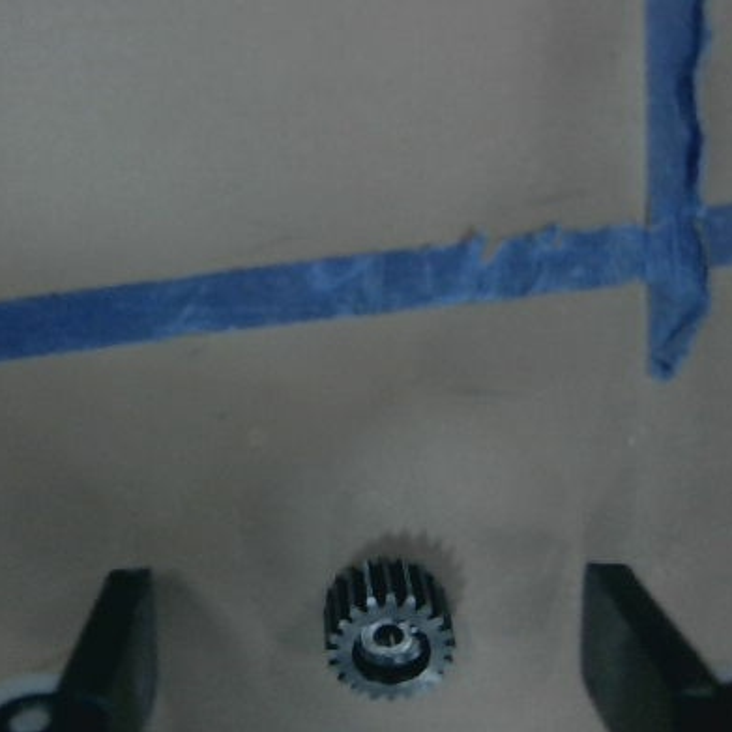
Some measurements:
[request] Any idea how wide the small black toothed bearing gear at (390, 631) is? Tell me briefly.
[reply] 2.1 cm
